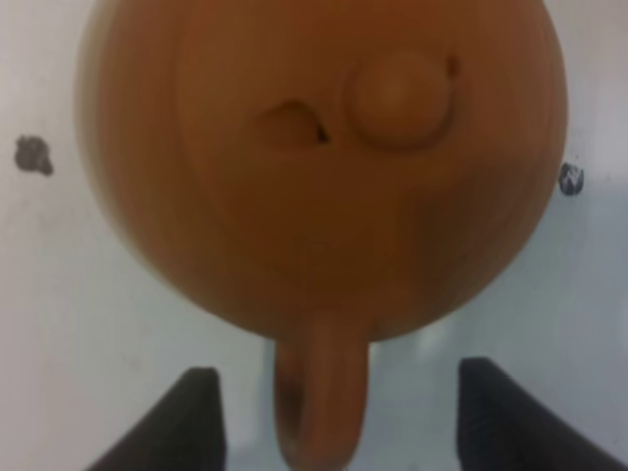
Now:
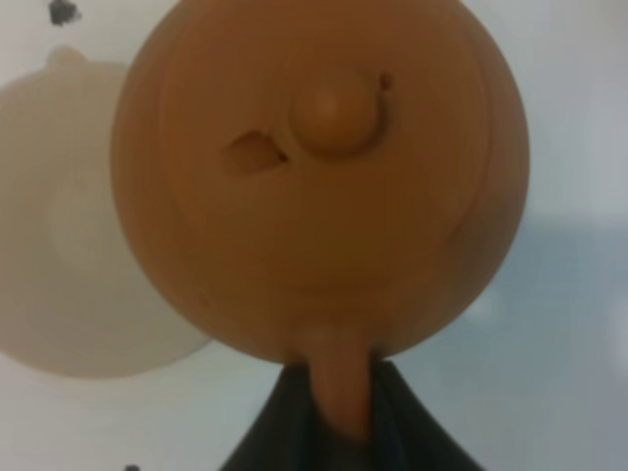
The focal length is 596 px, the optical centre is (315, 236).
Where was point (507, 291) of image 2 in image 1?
out of view
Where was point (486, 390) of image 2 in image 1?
out of view
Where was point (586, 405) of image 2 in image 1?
out of view
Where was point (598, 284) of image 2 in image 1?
out of view
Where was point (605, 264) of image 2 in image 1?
out of view
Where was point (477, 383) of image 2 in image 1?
out of view
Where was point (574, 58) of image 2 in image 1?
out of view
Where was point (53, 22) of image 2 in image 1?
out of view
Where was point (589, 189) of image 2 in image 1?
out of view
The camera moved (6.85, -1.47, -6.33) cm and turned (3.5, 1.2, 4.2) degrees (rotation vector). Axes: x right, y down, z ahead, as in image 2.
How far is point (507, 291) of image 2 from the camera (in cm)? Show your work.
Same point in image 1: out of view, so can't triangulate
Estimated depth ≈ 25.0 cm
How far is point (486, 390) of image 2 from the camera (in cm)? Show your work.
Same point in image 1: out of view, so can't triangulate
Estimated depth ≈ 25.1 cm
